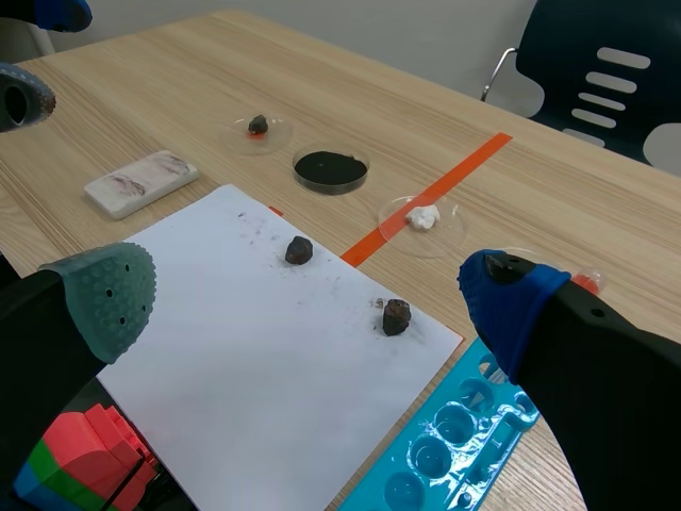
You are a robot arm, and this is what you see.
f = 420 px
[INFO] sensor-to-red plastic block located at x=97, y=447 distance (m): 0.23
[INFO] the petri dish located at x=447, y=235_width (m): 0.09
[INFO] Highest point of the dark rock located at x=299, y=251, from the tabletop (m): 0.02
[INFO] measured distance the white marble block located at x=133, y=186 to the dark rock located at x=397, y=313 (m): 0.31
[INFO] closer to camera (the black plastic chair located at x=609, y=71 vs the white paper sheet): white paper sheet
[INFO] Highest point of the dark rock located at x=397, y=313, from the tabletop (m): 0.02
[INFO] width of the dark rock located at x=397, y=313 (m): 0.02
